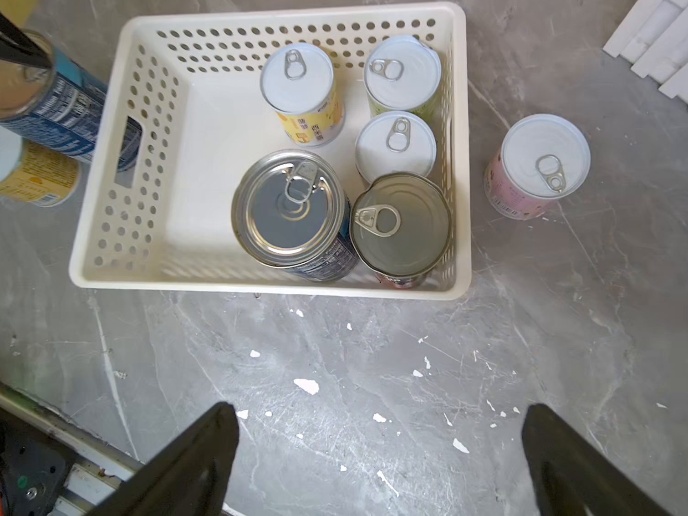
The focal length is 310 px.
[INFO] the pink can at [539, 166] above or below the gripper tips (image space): above
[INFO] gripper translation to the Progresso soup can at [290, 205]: left by 2.4 inches; up by 0.4 inches; forward by 6.1 inches
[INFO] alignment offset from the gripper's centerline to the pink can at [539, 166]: right by 5.8 inches; up by 1.0 inches
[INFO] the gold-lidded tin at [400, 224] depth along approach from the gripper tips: 5.6 inches
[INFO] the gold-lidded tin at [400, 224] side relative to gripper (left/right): right
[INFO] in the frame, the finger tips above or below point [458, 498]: above
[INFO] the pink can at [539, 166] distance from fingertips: 10.1 inches
